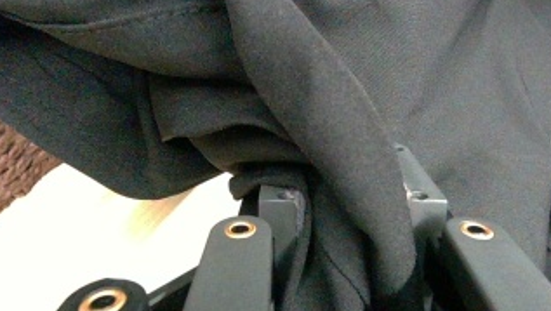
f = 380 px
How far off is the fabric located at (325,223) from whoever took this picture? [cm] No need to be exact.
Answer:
approx. 9 cm
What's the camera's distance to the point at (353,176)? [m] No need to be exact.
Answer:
approx. 0.07 m
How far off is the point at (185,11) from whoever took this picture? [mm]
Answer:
approx. 83 mm
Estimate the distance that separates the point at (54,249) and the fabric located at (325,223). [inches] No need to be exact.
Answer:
approx. 7 in
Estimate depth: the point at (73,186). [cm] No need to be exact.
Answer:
approx. 23 cm
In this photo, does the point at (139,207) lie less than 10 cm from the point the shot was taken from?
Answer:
nope
